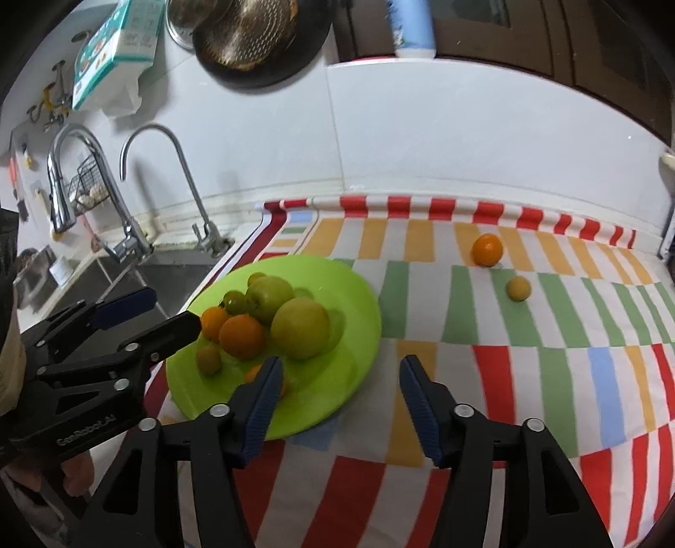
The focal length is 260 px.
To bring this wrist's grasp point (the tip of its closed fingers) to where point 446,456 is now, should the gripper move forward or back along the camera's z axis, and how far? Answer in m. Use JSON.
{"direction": "back", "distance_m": 0.067}

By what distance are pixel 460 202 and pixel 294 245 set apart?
0.253 m

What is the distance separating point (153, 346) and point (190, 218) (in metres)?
0.501

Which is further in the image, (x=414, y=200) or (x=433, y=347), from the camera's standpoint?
(x=414, y=200)

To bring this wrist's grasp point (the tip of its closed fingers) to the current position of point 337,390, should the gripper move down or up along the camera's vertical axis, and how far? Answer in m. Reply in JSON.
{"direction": "down", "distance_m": 0.037}

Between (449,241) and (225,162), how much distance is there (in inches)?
15.96

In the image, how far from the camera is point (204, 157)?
0.401 metres

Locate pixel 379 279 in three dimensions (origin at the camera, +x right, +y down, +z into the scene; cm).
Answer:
(4.2, -1.2, 29.0)

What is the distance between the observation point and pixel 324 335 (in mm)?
204

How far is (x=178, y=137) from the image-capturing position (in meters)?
0.374

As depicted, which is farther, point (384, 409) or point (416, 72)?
point (416, 72)

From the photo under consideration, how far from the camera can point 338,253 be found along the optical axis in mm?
340

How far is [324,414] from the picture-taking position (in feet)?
0.545

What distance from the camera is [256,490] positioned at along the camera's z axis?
14.0 centimetres

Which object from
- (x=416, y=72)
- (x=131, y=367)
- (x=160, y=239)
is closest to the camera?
(x=131, y=367)

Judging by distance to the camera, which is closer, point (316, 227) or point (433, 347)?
point (433, 347)

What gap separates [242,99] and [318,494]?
503 millimetres

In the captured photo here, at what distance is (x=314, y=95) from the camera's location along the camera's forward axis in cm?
29.8

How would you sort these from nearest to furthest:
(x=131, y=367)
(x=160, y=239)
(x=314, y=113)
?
(x=131, y=367) → (x=314, y=113) → (x=160, y=239)

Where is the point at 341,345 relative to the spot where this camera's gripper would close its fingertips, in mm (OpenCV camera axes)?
(-1, 10, 88)

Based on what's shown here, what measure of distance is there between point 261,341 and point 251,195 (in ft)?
1.088

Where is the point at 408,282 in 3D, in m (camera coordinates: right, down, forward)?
(0.073, -0.008, 0.279)

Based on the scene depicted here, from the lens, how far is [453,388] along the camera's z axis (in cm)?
18.3

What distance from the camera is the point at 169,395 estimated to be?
20.5cm

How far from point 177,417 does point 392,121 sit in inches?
17.25

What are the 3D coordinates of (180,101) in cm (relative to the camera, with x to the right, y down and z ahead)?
(-30.0, -35.2, 31.7)

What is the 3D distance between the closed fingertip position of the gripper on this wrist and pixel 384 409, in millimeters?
81
